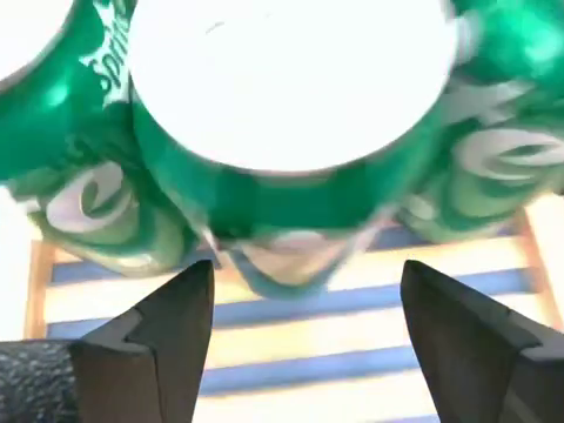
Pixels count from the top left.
The green cans at column 295, row 129: nearer than 3 in to the end effector's fingertips? True or false? true
